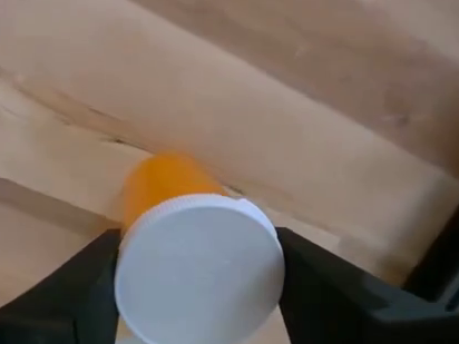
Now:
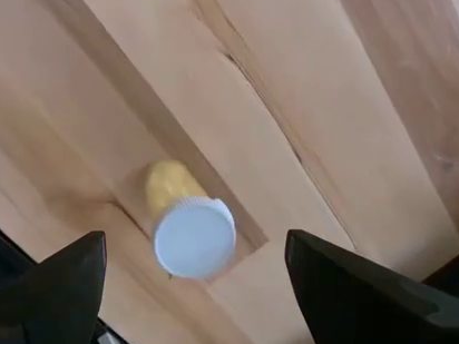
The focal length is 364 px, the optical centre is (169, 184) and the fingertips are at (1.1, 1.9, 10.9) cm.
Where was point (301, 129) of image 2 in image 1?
[224, 165]
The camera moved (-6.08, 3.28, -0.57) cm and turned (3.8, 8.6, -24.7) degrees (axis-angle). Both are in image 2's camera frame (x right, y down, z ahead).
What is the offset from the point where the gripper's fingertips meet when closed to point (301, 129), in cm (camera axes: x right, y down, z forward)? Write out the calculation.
Same point in image 1: (224, 165)
Lens distortion: small
With the camera's turn undone = (224, 165) rotated by (-3.8, -8.6, 24.7) degrees = (168, 201)
Disparity in x = 168 - 301 = -133 px
Pixels from centre = 168 - 169 = -1 px
Depth = (focal length × move right - pixels from centre × move ahead) / disparity = (364 × (-6.08) - (-1) × (-0.57)) / (-133) = (-2213.12 - 0.57) / (-133) = -2213.69 / (-133) = 16.6 cm
Right of the camera = (x - centre x) × depth / focal length = (301 - 169) × 16.6 / 364 = 6.0 cm
Down from the camera = (y - centre y) × depth / focal length = (129 - 184) × 16.6 / 364 = -2.5 cm
Offset = (right, down, depth) - fingertips = (6.0, -2.5, 16.6) - (1.1, 1.9, 10.9) = (4.9, -4.4, 5.7) cm
If I closed now, would that point be between the fingertips? no
